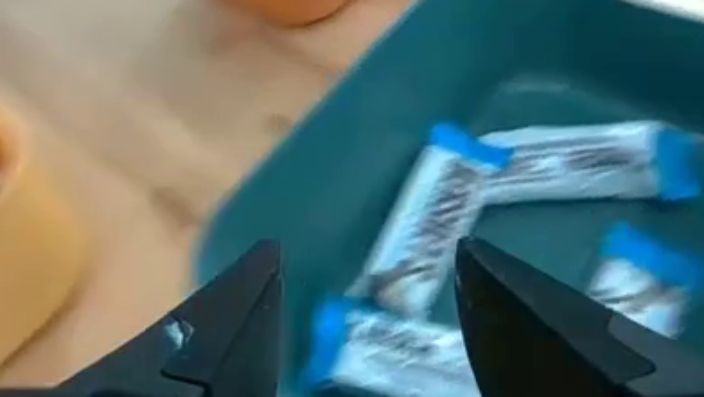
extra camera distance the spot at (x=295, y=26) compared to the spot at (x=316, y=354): 12.8 centimetres.
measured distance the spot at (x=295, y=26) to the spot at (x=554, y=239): 19.2 centimetres.
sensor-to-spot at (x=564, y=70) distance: 26.6 centimetres.
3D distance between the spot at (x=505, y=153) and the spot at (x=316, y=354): 10.8 centimetres.
